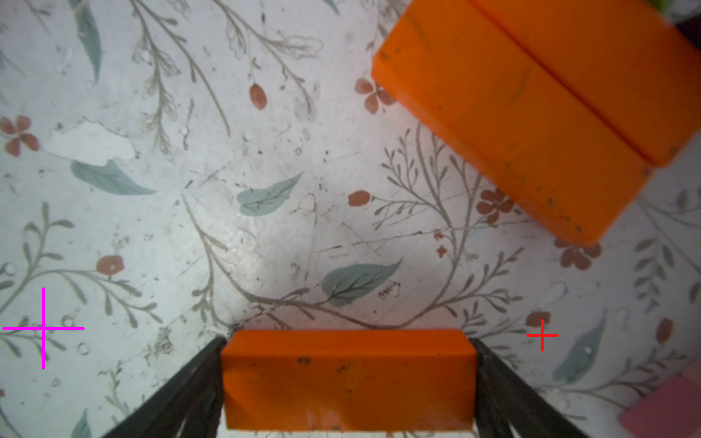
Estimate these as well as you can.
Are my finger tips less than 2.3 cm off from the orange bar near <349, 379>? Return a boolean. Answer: true
